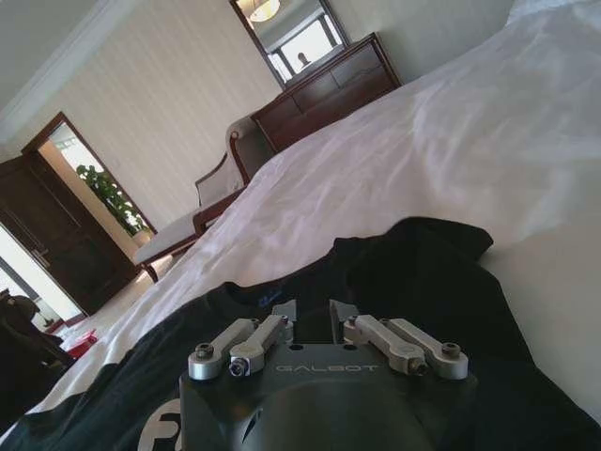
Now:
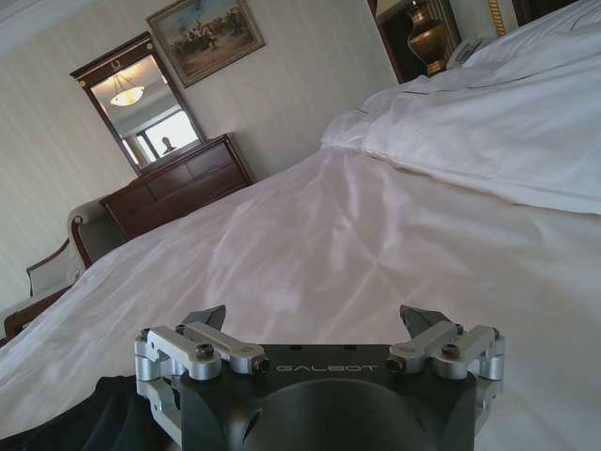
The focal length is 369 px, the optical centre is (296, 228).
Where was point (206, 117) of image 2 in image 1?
[349, 18]
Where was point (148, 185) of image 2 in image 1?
[294, 98]
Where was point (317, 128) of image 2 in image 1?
[482, 13]
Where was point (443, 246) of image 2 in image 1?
out of view
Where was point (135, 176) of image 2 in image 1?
[280, 90]
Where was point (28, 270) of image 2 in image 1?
[196, 183]
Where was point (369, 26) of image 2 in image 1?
out of view
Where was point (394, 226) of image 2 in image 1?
out of view
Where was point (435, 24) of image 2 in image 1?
out of view
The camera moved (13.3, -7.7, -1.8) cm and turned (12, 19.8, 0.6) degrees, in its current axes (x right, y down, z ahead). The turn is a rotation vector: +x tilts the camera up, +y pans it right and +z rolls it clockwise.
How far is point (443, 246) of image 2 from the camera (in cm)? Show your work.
Match in image 1: out of view, so can't triangulate
Depth ≈ 35.0 cm
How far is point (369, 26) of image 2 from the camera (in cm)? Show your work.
Match in image 1: out of view, so can't triangulate
Depth ≈ 316.7 cm
